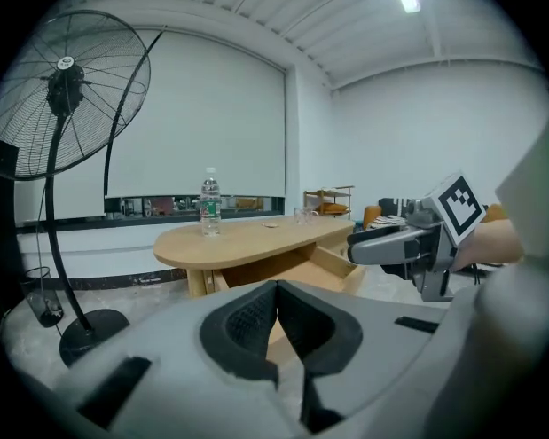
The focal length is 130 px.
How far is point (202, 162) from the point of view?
1.034m

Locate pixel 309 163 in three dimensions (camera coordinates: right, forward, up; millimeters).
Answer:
(446, 1576, 703)

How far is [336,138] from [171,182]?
243.2cm

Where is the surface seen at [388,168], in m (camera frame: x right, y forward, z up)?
(1.650, 1.506, 0.736)

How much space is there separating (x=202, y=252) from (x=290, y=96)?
2.137 metres

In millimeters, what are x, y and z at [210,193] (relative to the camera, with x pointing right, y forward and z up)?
(-203, 398, 81)

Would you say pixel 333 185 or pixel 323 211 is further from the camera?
pixel 333 185

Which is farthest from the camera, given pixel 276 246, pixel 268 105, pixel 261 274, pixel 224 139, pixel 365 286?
pixel 268 105

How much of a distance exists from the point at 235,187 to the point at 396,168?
2.148m

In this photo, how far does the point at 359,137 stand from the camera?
1.740 m

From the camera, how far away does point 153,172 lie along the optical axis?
31.58 inches

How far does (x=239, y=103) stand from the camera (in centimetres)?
113.3

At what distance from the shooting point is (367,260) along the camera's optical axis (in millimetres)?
134

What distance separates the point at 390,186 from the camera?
152.3 cm

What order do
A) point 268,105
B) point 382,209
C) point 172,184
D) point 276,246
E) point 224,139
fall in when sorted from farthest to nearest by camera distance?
point 382,209 > point 268,105 > point 224,139 > point 172,184 > point 276,246

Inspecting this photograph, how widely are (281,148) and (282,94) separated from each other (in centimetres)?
86.7

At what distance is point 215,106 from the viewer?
1001mm

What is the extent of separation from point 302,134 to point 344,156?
99.2 cm

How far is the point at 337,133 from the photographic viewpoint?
6.532 feet

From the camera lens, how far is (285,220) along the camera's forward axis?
820mm

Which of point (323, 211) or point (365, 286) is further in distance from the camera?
point (323, 211)

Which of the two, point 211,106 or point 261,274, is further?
point 211,106

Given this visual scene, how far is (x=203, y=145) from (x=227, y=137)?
25.7cm
